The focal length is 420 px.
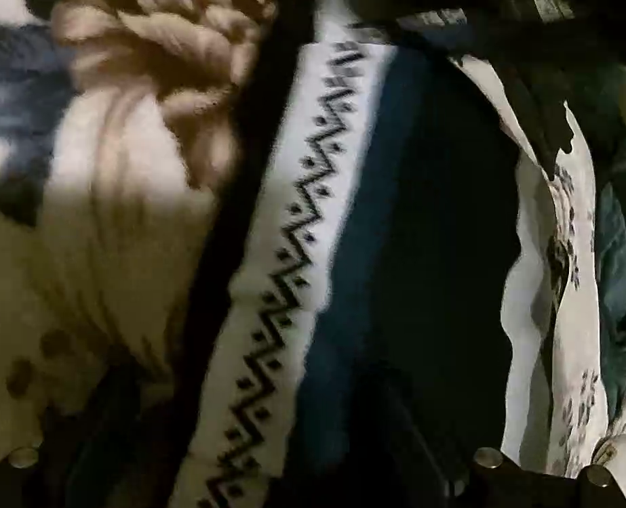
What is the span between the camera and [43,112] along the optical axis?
9.7 centimetres

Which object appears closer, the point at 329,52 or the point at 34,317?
the point at 34,317

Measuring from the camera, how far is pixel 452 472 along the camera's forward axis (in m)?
0.074

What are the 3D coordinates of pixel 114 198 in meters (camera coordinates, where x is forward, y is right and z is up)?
(0.112, -0.058, 0.017)

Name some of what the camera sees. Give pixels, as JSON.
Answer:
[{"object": "white zigzag-patterned band", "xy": [300, 240]}]

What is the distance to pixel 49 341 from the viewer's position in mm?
95

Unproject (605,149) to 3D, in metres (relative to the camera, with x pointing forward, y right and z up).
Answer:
(0.605, 0.537, 0.187)

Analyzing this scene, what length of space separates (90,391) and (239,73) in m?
0.124

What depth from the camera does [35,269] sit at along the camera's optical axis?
0.094 m

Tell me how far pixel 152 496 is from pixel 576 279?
1.726 feet

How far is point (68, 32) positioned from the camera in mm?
103

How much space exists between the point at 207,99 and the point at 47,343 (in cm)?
9.7

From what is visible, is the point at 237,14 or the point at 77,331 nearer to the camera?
the point at 77,331

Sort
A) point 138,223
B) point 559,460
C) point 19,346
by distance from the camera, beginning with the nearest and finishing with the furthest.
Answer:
point 19,346 → point 138,223 → point 559,460

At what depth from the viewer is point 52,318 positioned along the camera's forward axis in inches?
3.78

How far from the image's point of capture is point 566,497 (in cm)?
6.7

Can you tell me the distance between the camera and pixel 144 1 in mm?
123

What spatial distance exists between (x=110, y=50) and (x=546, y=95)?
460mm
